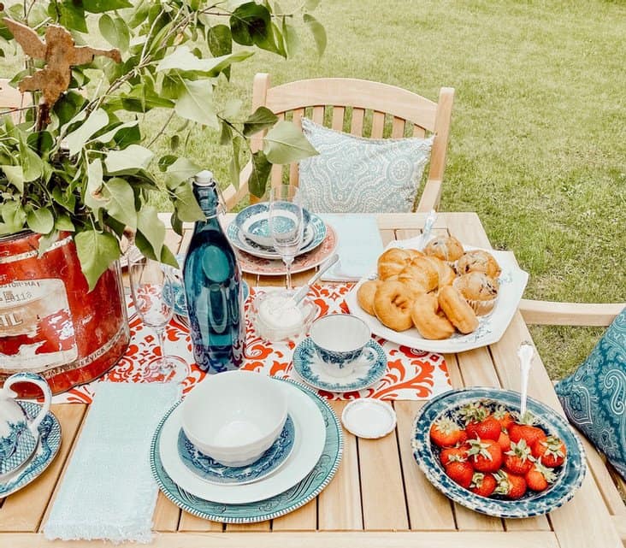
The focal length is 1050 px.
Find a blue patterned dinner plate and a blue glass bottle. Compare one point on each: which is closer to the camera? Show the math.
Blue patterned dinner plate: pixel (266, 504), depth ≈ 139.0 cm
Blue glass bottle: pixel (214, 287), depth ≈ 156.0 cm
Compare the depths: 139.0 < 156.0
Closer: blue patterned dinner plate
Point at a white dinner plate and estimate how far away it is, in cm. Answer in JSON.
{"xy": [457, 339], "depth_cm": 168.3}
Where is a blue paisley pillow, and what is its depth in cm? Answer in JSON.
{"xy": [600, 395], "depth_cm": 183.0}
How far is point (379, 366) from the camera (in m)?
1.622
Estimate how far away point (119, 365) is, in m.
1.649
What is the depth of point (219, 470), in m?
1.412
